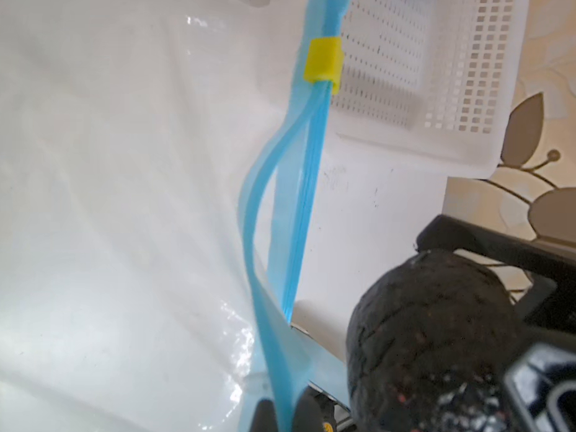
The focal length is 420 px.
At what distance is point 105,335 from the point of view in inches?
11.74

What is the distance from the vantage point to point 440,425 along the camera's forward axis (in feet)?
0.38

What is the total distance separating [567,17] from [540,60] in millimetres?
65

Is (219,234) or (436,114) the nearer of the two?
(219,234)

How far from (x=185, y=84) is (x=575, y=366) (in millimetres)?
277

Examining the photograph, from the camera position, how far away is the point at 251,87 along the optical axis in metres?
0.34

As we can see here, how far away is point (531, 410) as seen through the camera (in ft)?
0.34

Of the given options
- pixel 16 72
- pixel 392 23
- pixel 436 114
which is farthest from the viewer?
pixel 436 114

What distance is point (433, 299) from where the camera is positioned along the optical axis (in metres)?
0.13

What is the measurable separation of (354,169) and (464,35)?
0.728 feet

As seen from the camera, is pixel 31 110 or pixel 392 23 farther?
pixel 392 23

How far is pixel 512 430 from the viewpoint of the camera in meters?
0.12

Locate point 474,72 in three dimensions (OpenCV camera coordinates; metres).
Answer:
(0.231, -0.169, 0.505)

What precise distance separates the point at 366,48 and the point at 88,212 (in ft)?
1.06

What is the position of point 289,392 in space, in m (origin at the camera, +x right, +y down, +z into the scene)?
(0.000, 0.033, 0.087)

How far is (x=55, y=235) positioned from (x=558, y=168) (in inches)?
25.79

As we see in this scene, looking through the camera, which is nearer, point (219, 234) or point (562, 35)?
point (219, 234)

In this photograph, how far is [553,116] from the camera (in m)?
0.61

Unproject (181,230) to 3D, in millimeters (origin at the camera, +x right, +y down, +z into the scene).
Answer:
(-83, 10, 325)

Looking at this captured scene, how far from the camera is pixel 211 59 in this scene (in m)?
0.31

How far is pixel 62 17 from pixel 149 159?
0.10 m

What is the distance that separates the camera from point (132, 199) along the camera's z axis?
11.46 inches

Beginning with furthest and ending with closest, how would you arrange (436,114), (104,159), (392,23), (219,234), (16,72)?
(436,114)
(392,23)
(219,234)
(104,159)
(16,72)
